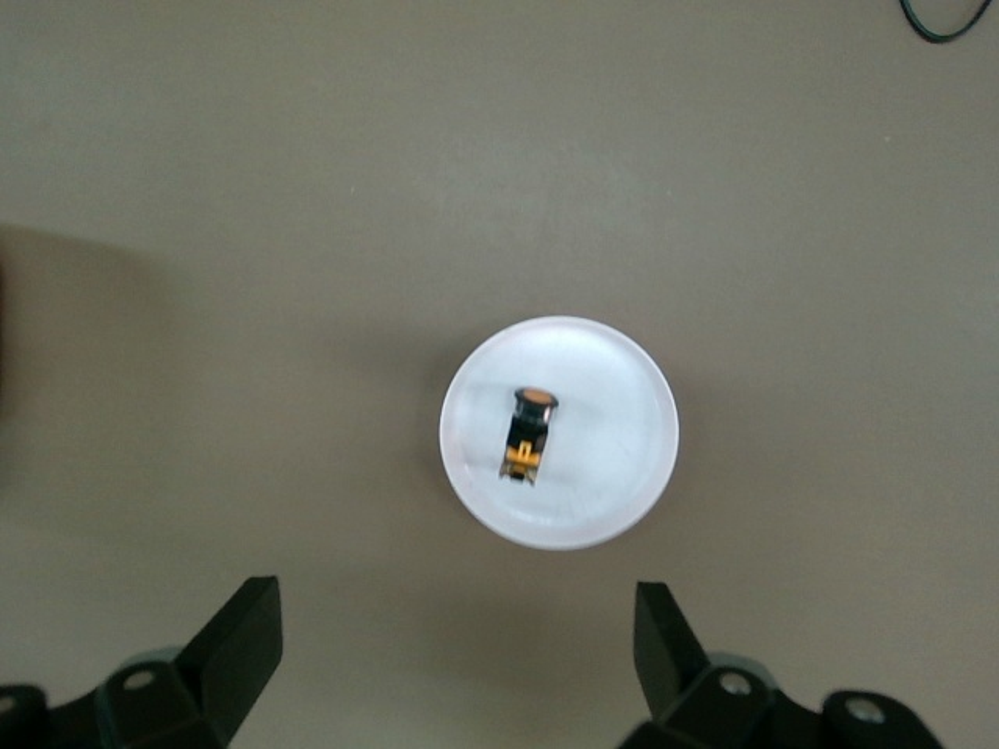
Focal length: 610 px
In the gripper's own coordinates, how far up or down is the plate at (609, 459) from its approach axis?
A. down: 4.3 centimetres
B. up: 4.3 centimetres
A

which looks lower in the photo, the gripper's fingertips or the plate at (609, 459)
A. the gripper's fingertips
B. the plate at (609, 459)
A

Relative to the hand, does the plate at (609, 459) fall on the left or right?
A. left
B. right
B

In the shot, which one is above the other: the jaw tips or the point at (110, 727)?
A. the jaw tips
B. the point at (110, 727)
A

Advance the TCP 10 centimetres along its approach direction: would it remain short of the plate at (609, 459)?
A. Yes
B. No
A

